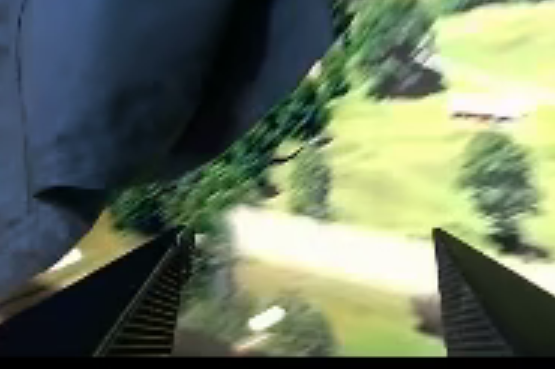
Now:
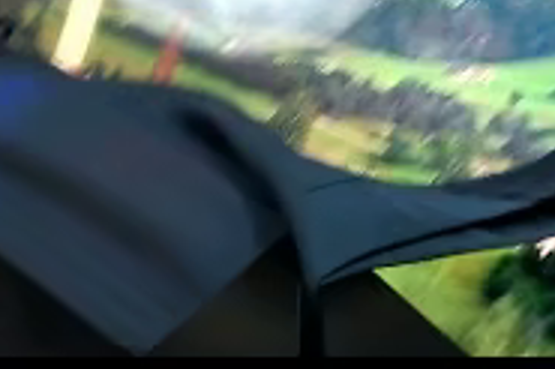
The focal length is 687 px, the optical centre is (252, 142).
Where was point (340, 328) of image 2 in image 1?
on the gripper
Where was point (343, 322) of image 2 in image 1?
on the gripper
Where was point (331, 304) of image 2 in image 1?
on the gripper
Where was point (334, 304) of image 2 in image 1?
on the gripper
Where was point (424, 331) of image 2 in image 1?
on the gripper
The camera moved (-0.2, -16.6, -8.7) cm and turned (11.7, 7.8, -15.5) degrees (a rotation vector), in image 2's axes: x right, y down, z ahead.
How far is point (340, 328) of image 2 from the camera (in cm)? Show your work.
In image 1: it moves with the camera, so can't triangulate
Estimated depth ≈ 11.5 cm
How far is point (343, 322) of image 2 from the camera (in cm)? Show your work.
In image 1: it moves with the camera, so can't triangulate
Estimated depth ≈ 11.6 cm
